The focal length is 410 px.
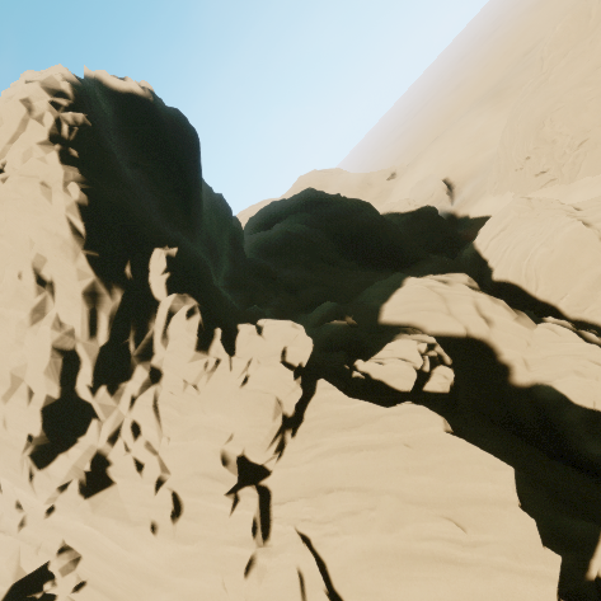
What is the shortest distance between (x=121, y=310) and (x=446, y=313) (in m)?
18.0

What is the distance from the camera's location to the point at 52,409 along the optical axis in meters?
16.3

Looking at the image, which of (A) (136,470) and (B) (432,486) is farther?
(A) (136,470)

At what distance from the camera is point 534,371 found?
2292 centimetres

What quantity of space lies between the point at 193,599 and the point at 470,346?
1787 cm

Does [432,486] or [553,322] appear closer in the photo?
[432,486]

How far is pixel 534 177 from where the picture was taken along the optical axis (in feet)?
184

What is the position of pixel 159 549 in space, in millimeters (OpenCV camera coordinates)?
(-5301, 9203, 15663)

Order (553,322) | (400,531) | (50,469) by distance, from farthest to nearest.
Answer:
(553,322) > (50,469) > (400,531)

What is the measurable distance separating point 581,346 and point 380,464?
15.4m

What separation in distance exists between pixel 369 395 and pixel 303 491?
4.96 meters

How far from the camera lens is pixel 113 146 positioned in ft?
73.3

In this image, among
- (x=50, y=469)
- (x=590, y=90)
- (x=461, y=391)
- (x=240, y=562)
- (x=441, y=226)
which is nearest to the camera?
(x=240, y=562)

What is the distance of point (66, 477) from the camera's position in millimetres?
16478

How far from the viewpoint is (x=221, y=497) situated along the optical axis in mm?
15888

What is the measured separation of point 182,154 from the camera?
2277cm

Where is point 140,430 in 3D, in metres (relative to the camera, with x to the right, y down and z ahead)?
(-6.97, 5.53, 17.76)

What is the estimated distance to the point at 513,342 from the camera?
78.7 ft

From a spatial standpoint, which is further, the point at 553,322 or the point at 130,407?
the point at 553,322

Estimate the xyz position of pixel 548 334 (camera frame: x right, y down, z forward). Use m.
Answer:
(14.17, 1.85, 24.21)

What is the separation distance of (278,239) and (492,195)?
135 feet

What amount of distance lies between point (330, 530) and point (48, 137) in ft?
64.2

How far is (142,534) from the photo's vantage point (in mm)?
15706
